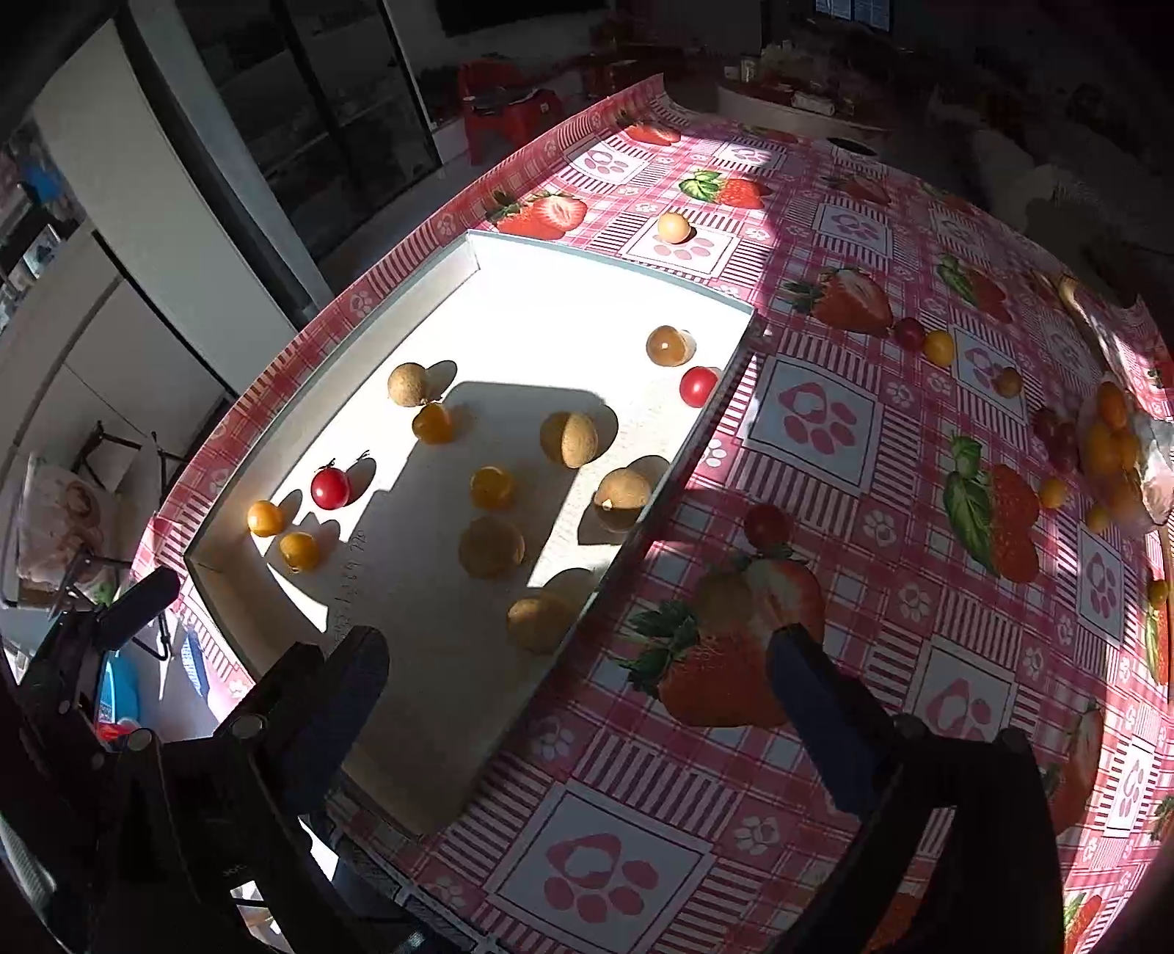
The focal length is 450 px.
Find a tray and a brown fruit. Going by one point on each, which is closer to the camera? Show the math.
Tray: at (532, 329), depth ≈ 26.2 cm
Brown fruit: at (569, 439), depth ≈ 20.0 cm
Compare the depths: 20.0 < 26.2
Answer: brown fruit
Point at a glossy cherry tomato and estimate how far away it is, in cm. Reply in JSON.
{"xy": [768, 528], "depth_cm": 17.8}
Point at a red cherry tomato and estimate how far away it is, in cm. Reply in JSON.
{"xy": [698, 382], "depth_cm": 21.1}
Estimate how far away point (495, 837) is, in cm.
14.9
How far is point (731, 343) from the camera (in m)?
0.230
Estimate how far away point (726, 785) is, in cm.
14.7
